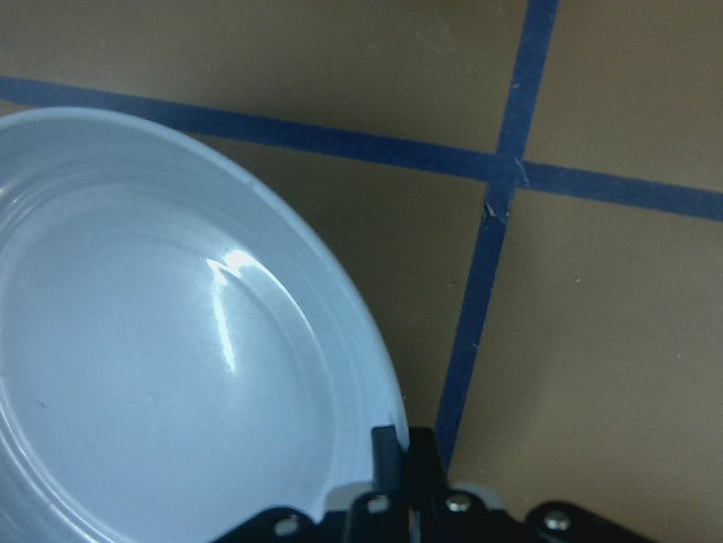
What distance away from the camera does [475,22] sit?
17.8 centimetres

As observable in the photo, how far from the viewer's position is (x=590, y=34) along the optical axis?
0.175m

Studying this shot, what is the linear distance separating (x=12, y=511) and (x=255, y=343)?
12.7 cm

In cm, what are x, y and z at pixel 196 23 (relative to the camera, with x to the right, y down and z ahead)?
(-6.3, -8.9, 19.0)

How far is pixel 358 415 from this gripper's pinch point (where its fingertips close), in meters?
0.030

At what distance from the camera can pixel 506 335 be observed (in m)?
0.206

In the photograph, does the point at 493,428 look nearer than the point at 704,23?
No

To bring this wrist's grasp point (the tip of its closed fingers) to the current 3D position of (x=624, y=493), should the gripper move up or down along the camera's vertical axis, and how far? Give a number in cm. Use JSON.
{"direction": "down", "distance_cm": 3.4}

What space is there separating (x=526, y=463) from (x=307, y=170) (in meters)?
0.150

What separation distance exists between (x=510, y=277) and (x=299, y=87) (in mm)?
106

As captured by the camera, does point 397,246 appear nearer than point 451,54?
No

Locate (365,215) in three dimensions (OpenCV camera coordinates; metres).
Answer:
(-0.001, -0.020, 0.201)

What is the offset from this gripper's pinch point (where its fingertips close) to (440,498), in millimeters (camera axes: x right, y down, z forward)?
(5, -9, -44)

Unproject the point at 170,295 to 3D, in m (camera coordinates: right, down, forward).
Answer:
(-0.071, 0.010, 0.187)

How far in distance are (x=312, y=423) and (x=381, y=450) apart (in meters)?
0.058

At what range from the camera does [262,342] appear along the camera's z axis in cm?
18.9

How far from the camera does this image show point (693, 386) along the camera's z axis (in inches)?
7.93

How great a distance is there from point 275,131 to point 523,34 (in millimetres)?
94

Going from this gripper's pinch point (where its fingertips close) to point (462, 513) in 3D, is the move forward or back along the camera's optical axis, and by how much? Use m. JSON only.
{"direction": "back", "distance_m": 0.050}

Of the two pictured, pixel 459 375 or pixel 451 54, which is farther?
pixel 459 375

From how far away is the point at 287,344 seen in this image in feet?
0.618

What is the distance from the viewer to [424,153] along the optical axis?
0.192 metres

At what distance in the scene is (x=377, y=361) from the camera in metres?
0.176

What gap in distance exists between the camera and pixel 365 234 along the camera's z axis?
0.202m

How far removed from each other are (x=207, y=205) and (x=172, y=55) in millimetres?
68
